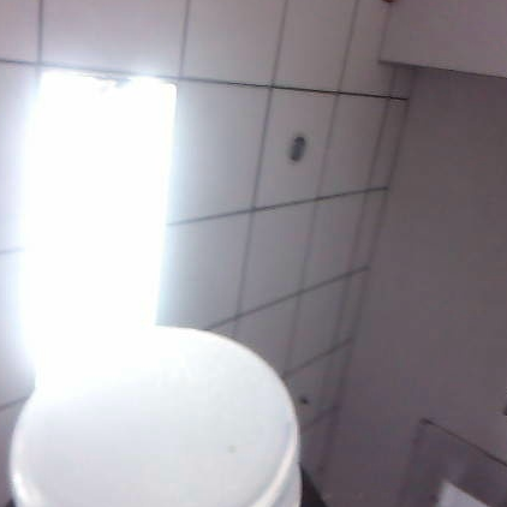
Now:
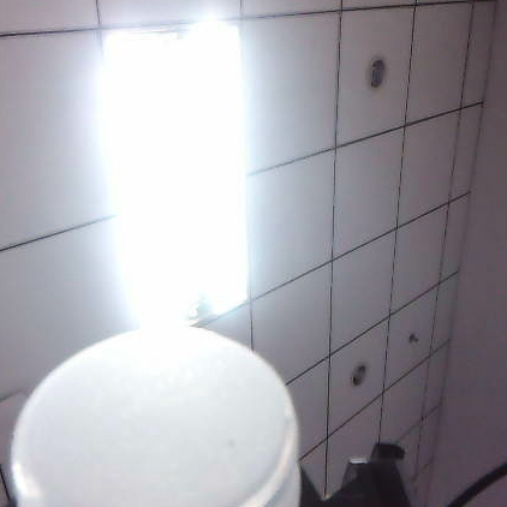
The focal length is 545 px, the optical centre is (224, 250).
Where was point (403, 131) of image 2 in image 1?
[314, 204]
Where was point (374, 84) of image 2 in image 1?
[294, 158]
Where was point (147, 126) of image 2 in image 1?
[72, 165]
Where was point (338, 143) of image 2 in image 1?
[255, 207]
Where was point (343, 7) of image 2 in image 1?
[273, 84]
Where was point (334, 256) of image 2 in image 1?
[239, 313]
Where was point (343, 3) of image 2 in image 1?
[274, 80]
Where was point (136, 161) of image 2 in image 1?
[55, 198]
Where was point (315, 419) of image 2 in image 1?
hidden
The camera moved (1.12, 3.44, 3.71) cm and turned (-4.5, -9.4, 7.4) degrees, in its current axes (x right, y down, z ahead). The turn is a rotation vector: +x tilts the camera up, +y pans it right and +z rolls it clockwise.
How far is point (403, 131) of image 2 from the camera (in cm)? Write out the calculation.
Match in image 1: (314, 204)
Lens distortion: small
Corrected for the turn = (314, 204) rotated by (4.5, 9.4, -7.4) degrees = (401, 140)
Disparity in y = 140 - 131 = 9 px, too small to triangulate
Depth ≈ 286.2 cm
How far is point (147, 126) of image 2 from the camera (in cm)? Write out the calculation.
Match in image 1: (72, 165)
Lens distortion: small
Corrected for the turn = (72, 165) rotated by (4.5, 9.4, -7.4) degrees = (151, 138)
Disparity in y = 138 - 126 = 12 px
Pixels from centre = 138 - 250 = -112 px
Depth = (focal length * move down - pixels from centre * move ahead) / disparity = (545 * 3.44 - (-112) * 3.71) / 12 = (1874.8 - (-415.52)) / 12 = 2290.32 / 12 = 190.9 cm
